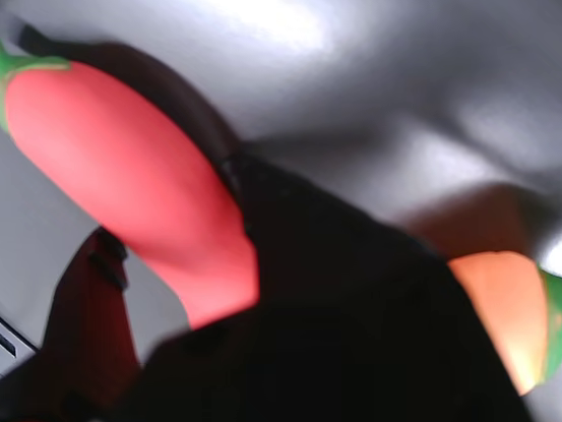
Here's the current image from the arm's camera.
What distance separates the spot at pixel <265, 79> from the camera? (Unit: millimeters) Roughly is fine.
71
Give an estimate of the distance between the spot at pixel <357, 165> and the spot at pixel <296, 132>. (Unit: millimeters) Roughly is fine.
12
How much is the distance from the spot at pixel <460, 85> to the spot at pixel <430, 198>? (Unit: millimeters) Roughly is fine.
23
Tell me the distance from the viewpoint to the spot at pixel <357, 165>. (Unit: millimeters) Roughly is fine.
78
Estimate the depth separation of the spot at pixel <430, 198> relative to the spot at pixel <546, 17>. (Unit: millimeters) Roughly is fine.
26
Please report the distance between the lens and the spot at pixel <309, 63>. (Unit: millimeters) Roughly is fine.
68
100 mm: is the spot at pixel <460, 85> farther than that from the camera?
no
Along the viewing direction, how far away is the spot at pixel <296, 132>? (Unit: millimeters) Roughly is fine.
76
